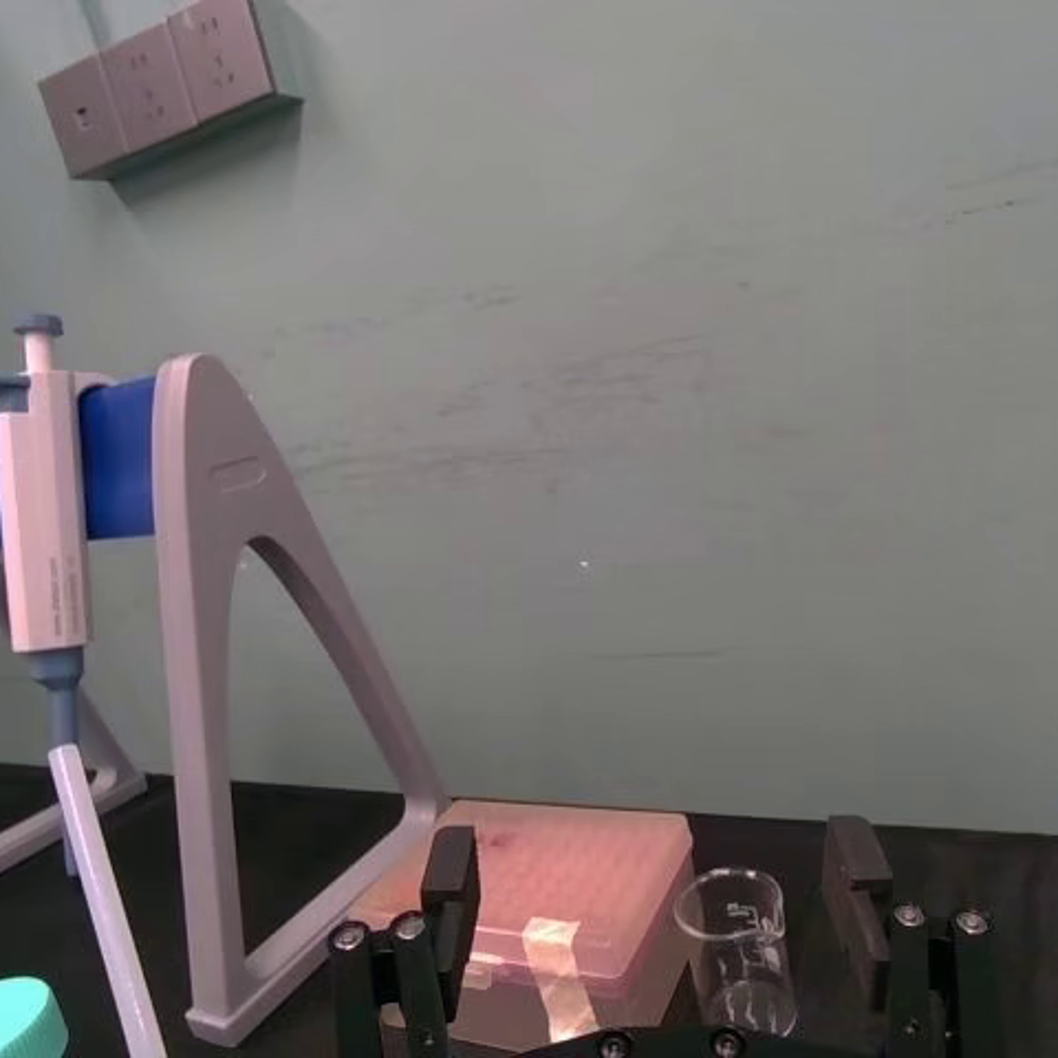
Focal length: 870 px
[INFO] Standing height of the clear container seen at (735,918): 46 millimeters
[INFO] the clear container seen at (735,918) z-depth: 326 millimeters
